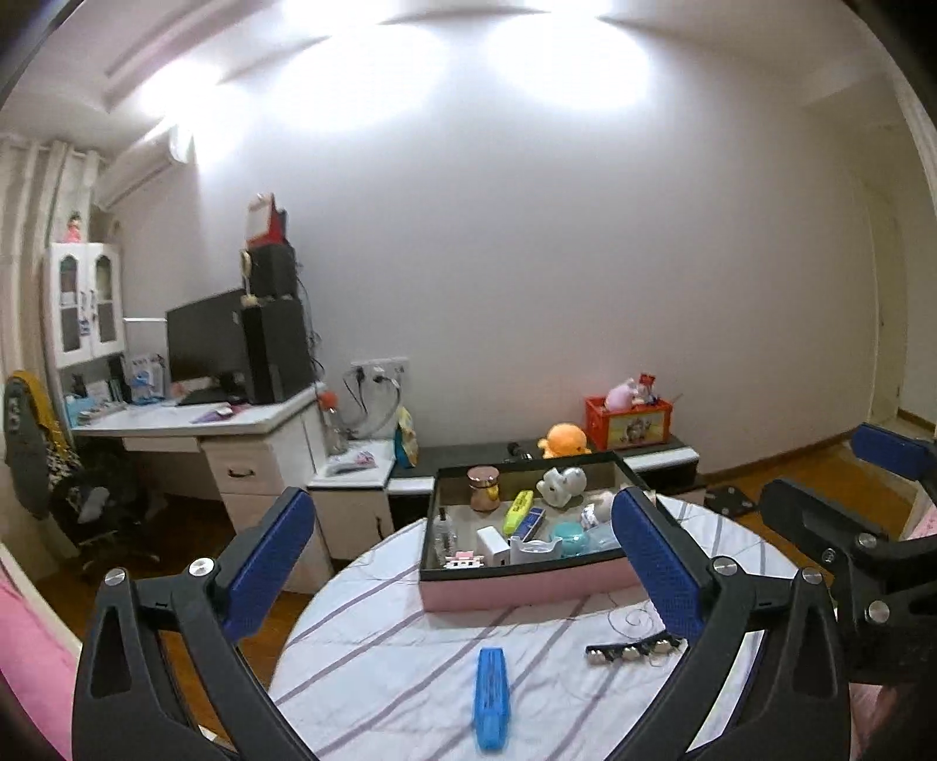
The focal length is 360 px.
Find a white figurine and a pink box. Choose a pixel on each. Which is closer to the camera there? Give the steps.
White figurine: at (561, 483), depth ≈ 46.5 cm
Pink box: at (527, 589), depth ≈ 30.4 cm
Comparison: 30.4 < 46.5
Closer: pink box
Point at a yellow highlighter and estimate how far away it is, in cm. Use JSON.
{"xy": [519, 505], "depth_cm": 47.2}
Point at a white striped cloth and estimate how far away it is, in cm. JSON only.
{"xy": [410, 644], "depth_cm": 26.8}
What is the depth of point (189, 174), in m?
1.27
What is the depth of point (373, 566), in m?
0.39
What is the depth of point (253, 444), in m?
0.97
